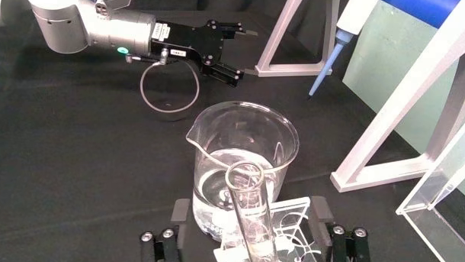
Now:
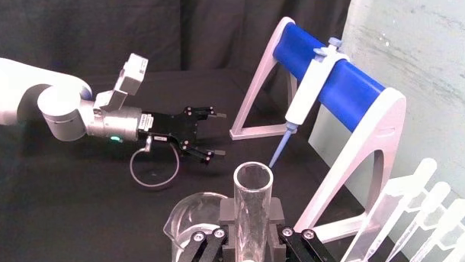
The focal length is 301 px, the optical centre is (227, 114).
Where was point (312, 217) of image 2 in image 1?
[369, 146]
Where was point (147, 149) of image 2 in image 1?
[162, 62]
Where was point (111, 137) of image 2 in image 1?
[118, 49]
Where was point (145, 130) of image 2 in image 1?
[160, 40]
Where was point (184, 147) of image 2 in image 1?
[208, 62]
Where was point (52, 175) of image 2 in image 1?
[48, 99]
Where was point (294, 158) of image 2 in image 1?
[330, 99]
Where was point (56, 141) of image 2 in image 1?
[54, 67]
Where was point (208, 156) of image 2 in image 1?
[237, 75]
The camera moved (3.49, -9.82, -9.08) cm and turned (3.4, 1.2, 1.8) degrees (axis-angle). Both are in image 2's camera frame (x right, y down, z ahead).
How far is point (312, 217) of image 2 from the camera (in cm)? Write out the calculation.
Same point in image 1: (369, 146)
Lens distortion: small
Without the rotation = (369, 146) rotated by (-3.4, -1.2, -1.8) degrees = (364, 159)
Parallax in y = 159 - 217 = -58 px
Pixels from centre = 159 - 114 = 45 px
Depth = (focal length * move down - pixels from centre * move ahead) / parallax = (301 * (-9.82) - 45 * (-9.08)) / (-58) = (-2955.82 - (-408.6)) / (-58) = -2547.22 / (-58) = 43.9 cm
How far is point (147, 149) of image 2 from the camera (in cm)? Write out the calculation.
Same point in image 1: (162, 62)
Lens distortion: small
Without the rotation = (162, 62) rotated by (-3.4, -1.2, -1.8) degrees = (155, 82)
Parallax in y = 82 - 149 = -67 px
Pixels from centre = 82 - 114 = -32 px
Depth = (focal length * move down - pixels from centre * move ahead) / parallax = (301 * (-9.82) - (-32) * (-9.08)) / (-67) = (-2955.82 - 290.56) / (-67) = -3246.38 / (-67) = 48.5 cm
